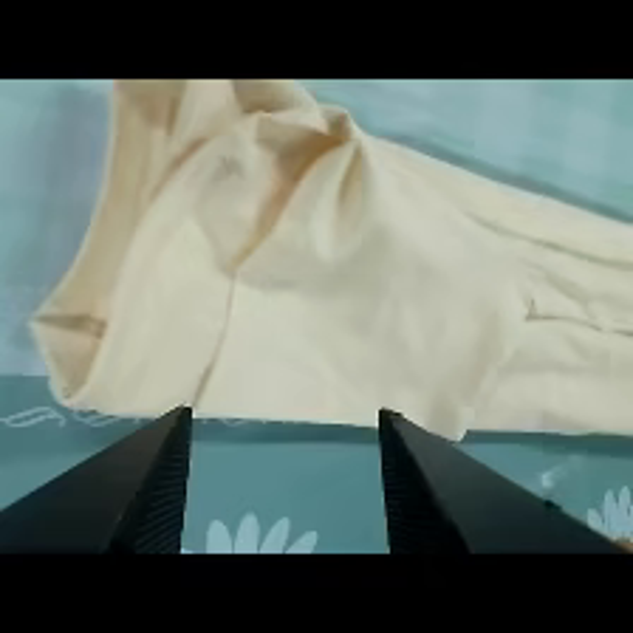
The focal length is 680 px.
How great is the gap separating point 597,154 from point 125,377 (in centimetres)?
34.5

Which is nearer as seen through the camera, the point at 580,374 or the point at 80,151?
the point at 80,151

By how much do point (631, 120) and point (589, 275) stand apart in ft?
0.371

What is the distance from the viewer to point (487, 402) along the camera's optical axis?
0.429 m

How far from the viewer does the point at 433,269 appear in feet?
1.313

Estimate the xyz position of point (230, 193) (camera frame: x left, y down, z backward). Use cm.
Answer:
(3.2, -6.7, -33.8)

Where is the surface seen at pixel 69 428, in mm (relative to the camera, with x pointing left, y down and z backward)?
(103, 46, -311)

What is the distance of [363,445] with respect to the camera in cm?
38.6

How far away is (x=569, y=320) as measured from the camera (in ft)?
1.507

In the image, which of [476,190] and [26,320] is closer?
[26,320]

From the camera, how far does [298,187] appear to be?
355 millimetres

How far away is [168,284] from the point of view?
12.84 inches

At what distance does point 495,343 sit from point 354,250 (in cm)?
12.1

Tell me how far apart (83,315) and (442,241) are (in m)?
0.210

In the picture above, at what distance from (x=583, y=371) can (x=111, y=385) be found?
32.5 cm

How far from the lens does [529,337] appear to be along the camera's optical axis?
443mm

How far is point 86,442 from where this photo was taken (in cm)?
31.5

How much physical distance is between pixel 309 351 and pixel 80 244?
13.0 centimetres

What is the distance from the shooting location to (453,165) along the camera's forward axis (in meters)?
0.401

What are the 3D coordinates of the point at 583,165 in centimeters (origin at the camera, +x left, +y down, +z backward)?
(-19.2, -10.8, -45.2)

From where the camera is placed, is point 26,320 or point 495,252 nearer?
point 26,320
